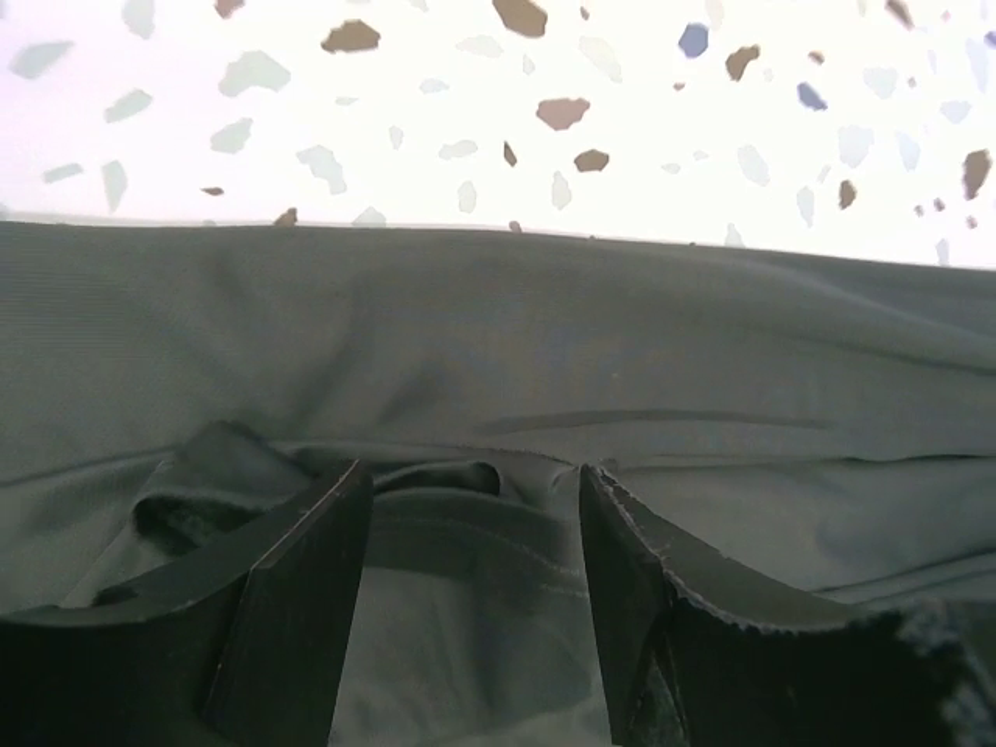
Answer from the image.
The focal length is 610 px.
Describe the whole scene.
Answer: A dark, greenish-grey fabric with folds and creases covers most of the view. Above it is a bright white surface with scattered brown, pale green and blue chips. Two dark gripper fingers are over the cloth near the bottom.
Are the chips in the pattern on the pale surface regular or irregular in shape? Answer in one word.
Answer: Irregular
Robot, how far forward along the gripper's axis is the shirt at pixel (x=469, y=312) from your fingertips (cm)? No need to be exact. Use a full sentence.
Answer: The remaining forward travel before the fingers are even with the shirt at pixel (x=469, y=312) is 7 cm.
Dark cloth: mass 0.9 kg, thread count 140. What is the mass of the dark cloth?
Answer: The dark cloth has a mass of 0.9 kg.
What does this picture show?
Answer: A piece of dark grey-green cloth lies on a white speckled surface, with two dark gripper fingers reaching in from the bottom.
